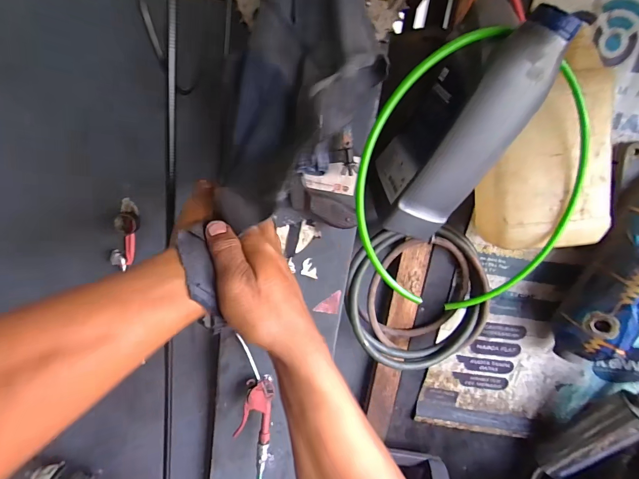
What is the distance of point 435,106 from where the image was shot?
47.4 centimetres

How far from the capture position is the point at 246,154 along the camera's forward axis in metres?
0.35

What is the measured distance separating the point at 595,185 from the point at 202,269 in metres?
0.59

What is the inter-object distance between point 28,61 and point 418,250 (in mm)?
758

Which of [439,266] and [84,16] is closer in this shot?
[84,16]

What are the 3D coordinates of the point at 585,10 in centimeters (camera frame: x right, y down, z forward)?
(48.1, -41.4, 60.6)

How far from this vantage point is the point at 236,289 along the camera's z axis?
24.8 centimetres

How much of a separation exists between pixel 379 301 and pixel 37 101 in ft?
2.42

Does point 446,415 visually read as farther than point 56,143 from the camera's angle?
Yes

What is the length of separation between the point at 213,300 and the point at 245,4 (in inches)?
17.19

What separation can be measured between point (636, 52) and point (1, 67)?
44.18 inches

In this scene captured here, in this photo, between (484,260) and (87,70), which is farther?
(484,260)

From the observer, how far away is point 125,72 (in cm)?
56.8

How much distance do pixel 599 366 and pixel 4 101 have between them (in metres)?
1.24

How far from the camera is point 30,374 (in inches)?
6.45

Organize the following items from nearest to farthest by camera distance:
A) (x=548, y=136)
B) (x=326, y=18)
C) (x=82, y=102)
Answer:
(x=326, y=18) → (x=548, y=136) → (x=82, y=102)

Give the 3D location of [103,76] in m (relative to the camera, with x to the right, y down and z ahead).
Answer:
(-0.362, -0.275, 0.565)

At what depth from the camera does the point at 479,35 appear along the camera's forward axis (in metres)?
0.40

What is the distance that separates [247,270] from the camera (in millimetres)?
253

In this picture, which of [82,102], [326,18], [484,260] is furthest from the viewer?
[484,260]

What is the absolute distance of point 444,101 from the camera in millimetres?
458

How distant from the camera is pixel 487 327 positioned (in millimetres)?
705

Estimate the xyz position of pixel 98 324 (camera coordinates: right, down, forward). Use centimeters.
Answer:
(-12.8, 4.9, 19.4)
